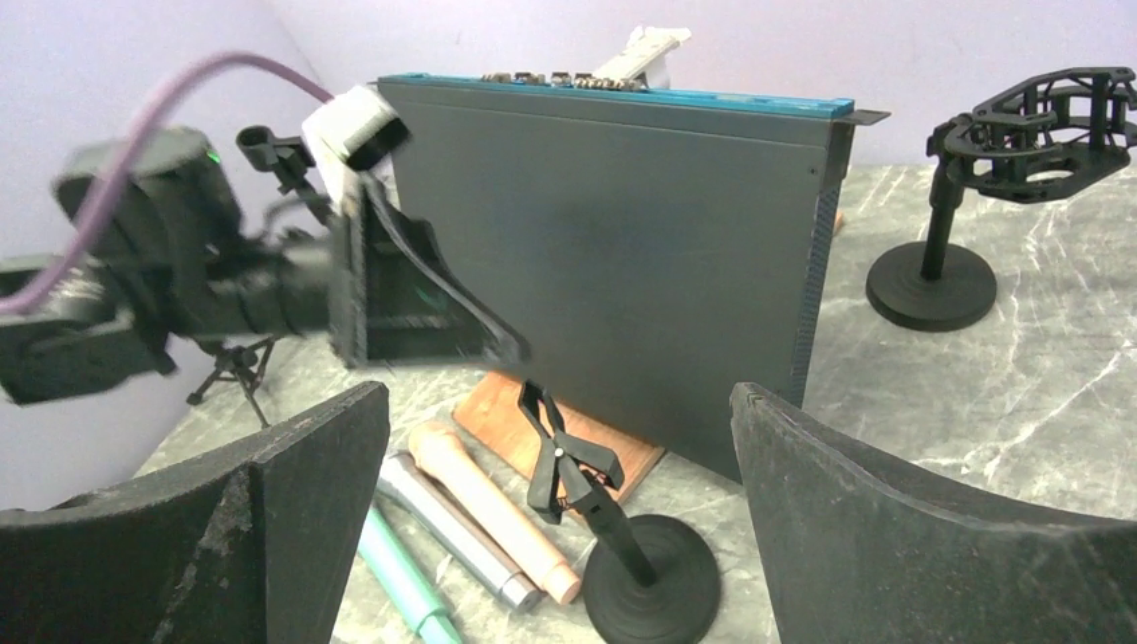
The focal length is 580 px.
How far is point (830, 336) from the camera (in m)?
0.567
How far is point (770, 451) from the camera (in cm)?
11.7
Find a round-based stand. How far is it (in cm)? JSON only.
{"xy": [661, 613], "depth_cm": 43.8}
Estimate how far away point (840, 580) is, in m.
0.085
